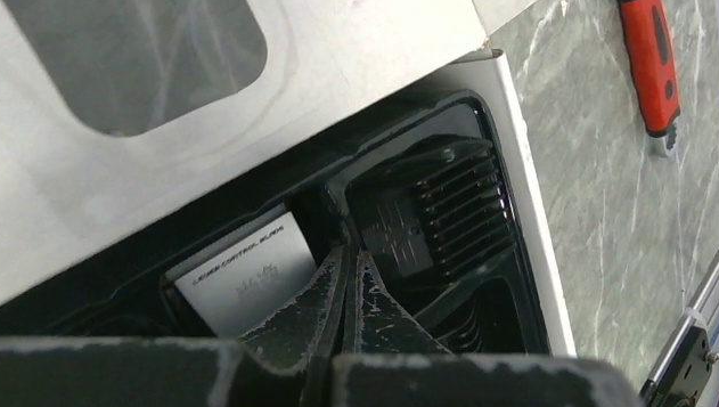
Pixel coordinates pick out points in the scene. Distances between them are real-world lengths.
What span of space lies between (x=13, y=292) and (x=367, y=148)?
0.089 meters

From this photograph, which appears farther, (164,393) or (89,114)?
(89,114)

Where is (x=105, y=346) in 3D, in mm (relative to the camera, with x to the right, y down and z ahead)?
(-18, 10, 35)

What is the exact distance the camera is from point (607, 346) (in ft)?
1.174

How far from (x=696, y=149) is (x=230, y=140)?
17.08 inches

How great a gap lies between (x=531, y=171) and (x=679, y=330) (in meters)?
0.367

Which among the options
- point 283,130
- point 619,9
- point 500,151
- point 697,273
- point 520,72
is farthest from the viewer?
point 697,273

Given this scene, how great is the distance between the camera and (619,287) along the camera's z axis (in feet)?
1.171

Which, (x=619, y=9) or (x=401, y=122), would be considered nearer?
(x=401, y=122)

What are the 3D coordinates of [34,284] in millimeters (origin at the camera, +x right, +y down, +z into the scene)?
(-61, 15, 93)

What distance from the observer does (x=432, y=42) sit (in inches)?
5.62

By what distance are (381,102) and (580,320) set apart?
0.843 feet

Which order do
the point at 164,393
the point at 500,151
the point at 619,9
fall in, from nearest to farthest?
the point at 164,393, the point at 500,151, the point at 619,9

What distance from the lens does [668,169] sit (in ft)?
1.242

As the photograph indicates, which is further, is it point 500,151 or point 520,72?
point 520,72

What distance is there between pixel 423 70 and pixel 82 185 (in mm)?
92

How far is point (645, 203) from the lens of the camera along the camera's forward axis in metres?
0.364

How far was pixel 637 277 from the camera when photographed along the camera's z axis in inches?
14.61

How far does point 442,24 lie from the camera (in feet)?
0.475

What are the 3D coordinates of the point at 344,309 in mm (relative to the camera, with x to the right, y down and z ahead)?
(-3, 20, 95)

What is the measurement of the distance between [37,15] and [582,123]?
28.8 centimetres

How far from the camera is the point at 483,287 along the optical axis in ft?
0.596

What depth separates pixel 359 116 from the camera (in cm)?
14.2
